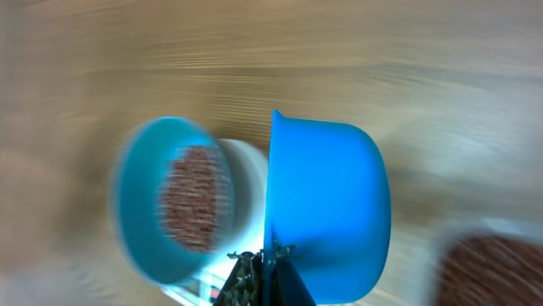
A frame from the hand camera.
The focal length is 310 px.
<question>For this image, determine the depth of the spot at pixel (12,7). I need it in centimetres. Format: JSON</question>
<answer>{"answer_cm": 80.9}</answer>
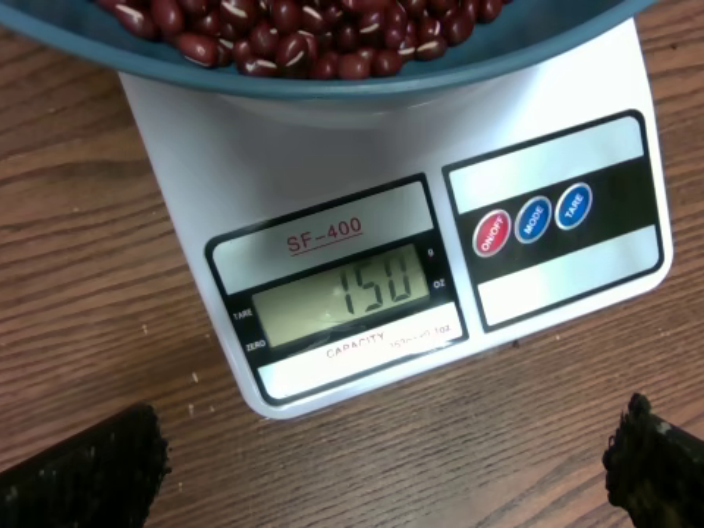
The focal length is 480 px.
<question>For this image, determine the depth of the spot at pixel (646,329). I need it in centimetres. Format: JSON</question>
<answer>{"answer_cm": 17.2}</answer>
